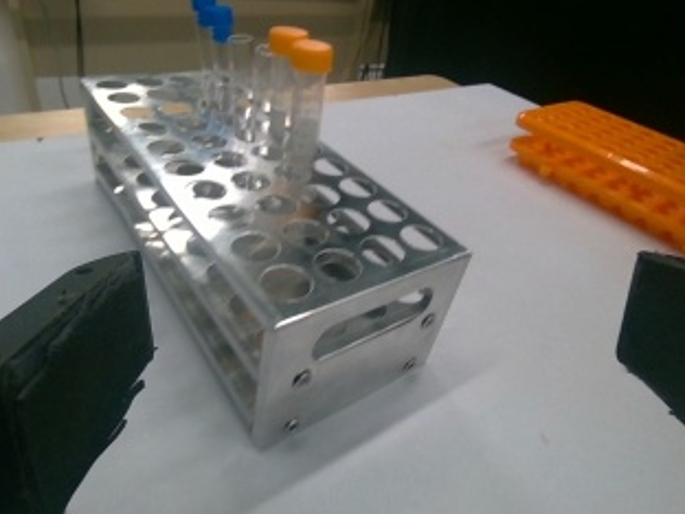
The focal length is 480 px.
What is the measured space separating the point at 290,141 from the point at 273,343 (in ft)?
0.471

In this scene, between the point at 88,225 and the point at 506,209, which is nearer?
the point at 88,225

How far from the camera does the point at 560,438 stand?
0.757 feet

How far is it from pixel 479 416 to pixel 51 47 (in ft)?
5.164

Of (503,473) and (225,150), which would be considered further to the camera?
(225,150)

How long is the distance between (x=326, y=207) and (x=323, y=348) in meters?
0.067

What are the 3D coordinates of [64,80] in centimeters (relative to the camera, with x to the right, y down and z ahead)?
(-84.2, -53.6, 141.9)

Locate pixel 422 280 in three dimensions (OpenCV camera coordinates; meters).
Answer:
(0.033, 0.010, 0.199)

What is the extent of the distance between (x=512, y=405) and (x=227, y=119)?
0.729ft

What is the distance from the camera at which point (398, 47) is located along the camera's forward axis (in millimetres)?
1512

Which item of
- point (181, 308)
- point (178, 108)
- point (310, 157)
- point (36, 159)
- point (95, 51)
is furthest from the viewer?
point (95, 51)

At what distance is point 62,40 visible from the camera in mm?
1339

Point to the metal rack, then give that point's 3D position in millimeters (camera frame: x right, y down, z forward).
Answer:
(308,269), at (-13, 5, 183)

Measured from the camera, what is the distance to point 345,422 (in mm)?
216

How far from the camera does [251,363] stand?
0.599 ft

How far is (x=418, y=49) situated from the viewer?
150.7 centimetres

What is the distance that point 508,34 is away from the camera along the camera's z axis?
1.348 metres

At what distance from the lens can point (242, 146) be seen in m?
0.255
